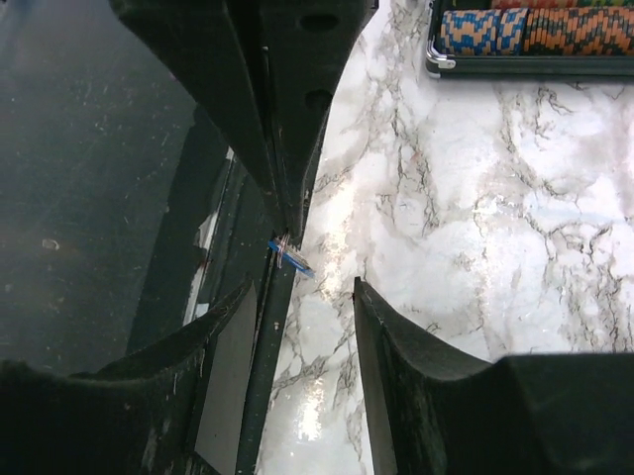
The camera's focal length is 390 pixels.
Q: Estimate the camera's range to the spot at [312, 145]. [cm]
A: about 12.7cm
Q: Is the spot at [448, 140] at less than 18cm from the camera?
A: no
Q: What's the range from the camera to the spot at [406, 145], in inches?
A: about 14.2in
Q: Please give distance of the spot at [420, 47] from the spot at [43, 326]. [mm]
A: about 483mm
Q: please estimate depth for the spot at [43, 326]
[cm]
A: about 40.0cm
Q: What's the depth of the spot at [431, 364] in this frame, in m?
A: about 0.073m
